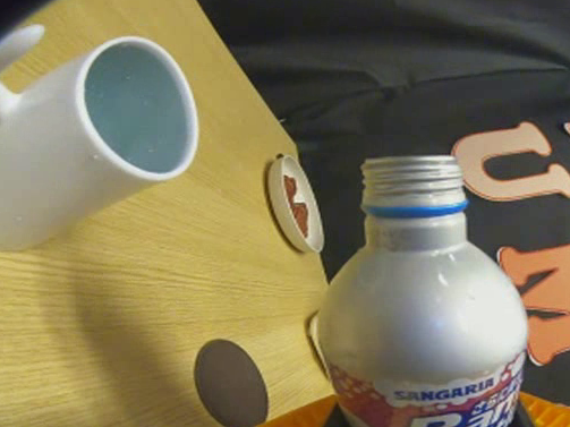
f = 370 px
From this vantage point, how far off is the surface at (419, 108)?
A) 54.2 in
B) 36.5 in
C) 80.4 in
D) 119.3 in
B
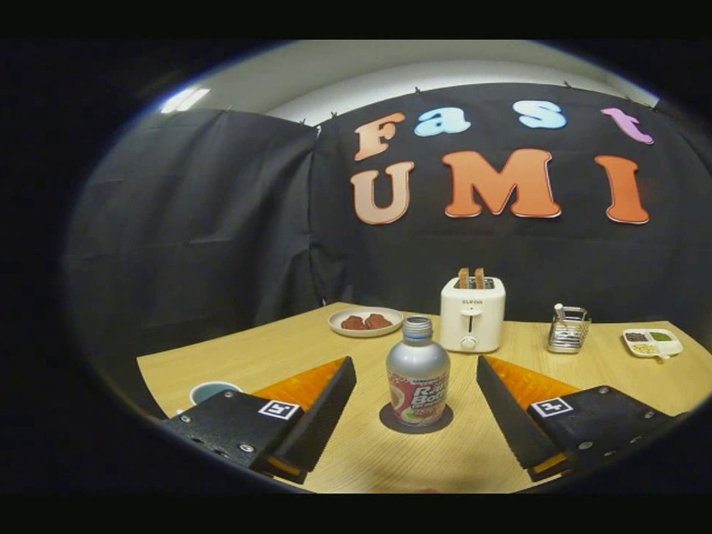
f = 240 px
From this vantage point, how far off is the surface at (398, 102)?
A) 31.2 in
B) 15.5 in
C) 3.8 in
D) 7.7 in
A
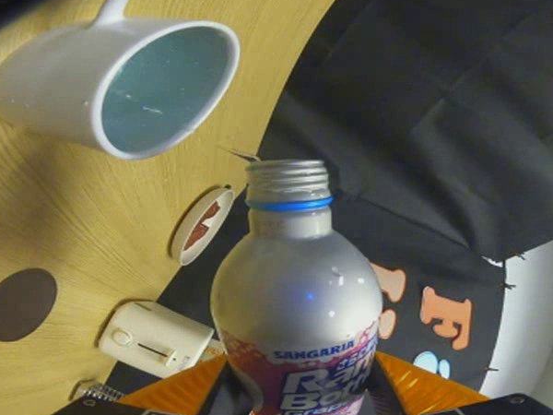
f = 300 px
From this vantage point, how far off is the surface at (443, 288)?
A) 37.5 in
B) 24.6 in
A
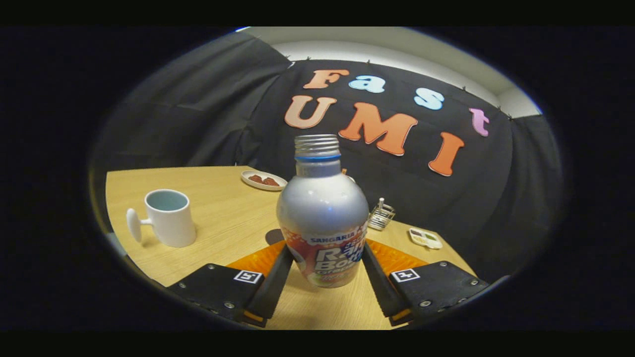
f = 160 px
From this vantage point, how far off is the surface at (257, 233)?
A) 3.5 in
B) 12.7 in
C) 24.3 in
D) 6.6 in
B
